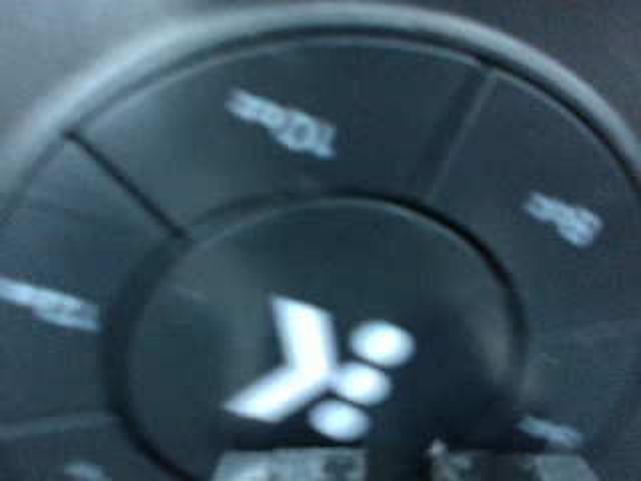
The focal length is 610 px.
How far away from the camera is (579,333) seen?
0.060m

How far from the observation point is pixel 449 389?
62mm

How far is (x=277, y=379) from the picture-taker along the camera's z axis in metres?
0.060

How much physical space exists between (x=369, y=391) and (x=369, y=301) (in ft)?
0.035

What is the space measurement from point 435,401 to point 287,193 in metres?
0.028

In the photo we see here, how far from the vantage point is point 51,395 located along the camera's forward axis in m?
0.059

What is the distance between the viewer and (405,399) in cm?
6.3

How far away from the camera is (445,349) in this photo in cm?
6.0

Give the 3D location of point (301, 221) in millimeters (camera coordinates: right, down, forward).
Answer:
(-3, -2, 53)

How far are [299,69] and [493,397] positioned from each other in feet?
0.126

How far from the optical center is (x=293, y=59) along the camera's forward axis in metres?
0.047

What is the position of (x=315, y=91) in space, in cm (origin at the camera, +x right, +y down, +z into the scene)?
(-0.1, -1.2, 4.8)

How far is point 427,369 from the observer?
0.061 metres

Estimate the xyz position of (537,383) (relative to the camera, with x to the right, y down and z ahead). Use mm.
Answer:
(21, 15, 63)

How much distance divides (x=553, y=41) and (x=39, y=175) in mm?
42

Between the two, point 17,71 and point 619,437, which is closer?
point 17,71

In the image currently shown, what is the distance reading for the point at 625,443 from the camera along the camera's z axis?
6.8cm
